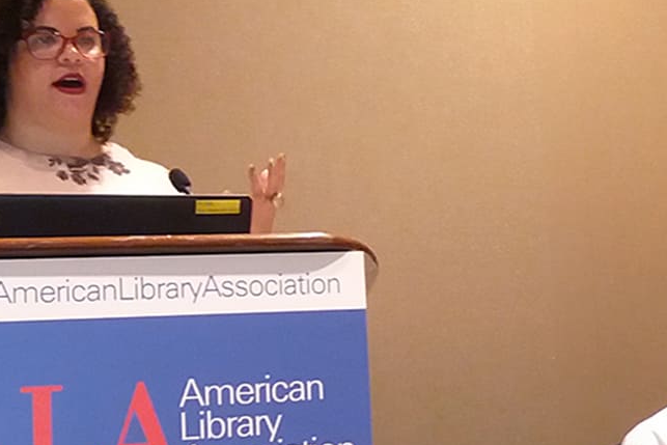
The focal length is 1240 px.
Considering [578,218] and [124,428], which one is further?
[578,218]

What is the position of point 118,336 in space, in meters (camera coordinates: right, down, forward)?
(-0.22, 0.12, 1.29)

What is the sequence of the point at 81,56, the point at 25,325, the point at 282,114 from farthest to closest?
1. the point at 282,114
2. the point at 81,56
3. the point at 25,325

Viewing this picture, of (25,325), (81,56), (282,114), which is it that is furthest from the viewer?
(282,114)

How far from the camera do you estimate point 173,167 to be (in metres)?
3.41

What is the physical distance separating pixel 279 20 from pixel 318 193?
0.51 metres

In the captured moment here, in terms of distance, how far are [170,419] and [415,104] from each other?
8.24ft

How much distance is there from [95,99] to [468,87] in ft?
5.37

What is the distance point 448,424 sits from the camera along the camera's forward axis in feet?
11.9

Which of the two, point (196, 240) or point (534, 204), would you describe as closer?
point (196, 240)

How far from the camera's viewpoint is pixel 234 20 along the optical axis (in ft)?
11.6

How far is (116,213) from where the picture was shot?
144cm

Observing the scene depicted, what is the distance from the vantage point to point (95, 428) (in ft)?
4.12

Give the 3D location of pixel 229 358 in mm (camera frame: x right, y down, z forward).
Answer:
(-110, 145, 1318)

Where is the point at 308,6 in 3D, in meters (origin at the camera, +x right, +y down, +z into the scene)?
(-0.07, -0.62, 3.60)

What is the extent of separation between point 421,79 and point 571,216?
63 centimetres

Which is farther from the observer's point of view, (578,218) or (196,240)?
(578,218)

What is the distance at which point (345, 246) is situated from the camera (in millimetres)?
1388

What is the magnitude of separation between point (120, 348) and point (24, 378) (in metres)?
0.10

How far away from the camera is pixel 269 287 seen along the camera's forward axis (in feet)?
4.43

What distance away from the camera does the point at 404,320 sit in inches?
142

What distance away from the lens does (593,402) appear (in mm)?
3787

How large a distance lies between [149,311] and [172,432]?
13 centimetres
